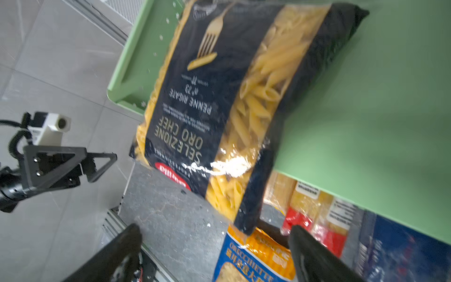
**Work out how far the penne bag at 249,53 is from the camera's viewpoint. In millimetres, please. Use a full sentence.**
The distance from the camera to the penne bag at 249,53 is 145 millimeters.

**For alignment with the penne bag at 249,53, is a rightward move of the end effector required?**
Yes

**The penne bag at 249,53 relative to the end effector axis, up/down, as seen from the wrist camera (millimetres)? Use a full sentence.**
In gripper coordinates, the vertical delta from the gripper's pointing axis to the penne bag at 249,53 is 90 millimeters up.

